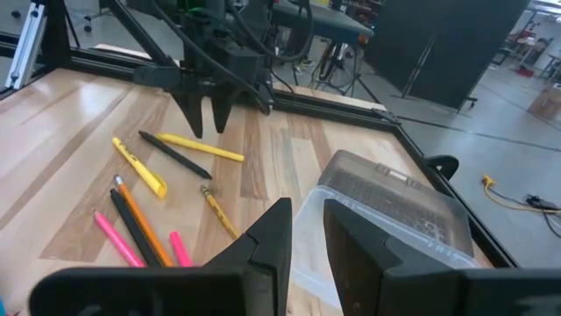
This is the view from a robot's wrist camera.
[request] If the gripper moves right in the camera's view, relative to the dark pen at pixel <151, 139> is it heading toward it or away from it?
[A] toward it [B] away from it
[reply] [B] away from it
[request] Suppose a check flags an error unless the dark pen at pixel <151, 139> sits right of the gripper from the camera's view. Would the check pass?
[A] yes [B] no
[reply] [B] no
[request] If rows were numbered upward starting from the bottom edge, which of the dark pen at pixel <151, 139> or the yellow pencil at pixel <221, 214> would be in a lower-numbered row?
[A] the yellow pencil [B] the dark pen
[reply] [A] the yellow pencil
